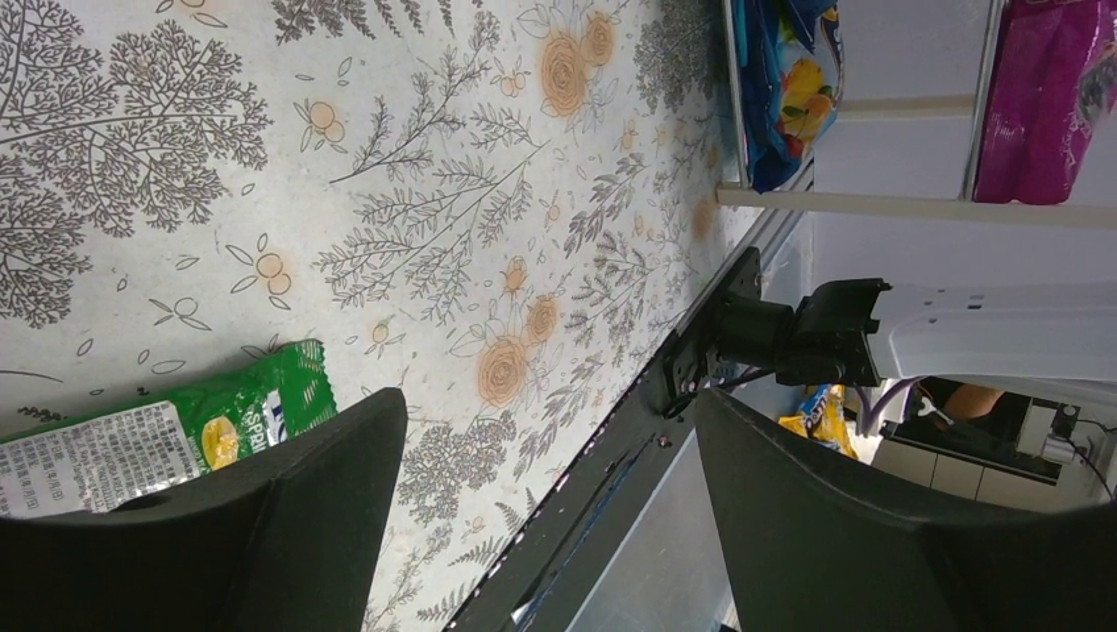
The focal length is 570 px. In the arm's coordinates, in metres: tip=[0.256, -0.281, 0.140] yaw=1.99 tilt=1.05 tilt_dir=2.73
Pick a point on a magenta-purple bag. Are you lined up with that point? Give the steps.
Magenta-purple bag: at (1057, 59)
Where the gripper would land if it went straight down: (303, 321)
Offset right in the picture: about 0.340 m
Offset up in the picture: about 0.122 m
Picture right, in the arm's axes = (cos(yaw), sin(yaw)) = (cos(1.99), sin(1.99)) = (-0.407, 0.913)
Picture up, in the arm's axes = (-sin(yaw), cos(yaw)) = (-0.913, -0.407)
Move = offset right * picture right + offset up * picture up = 0.340 * (-0.407, 0.913) + 0.122 * (-0.913, -0.407) = (-0.250, 0.261) m
Target = tip + move = (0.256, -0.281) + (-0.250, 0.261) = (0.006, -0.020) m
Distance to move = sqrt((-0.250)^2 + 0.261^2) = 0.361 m
Lined up (within 0.02 m)? 0.361 >= 0.02, so no
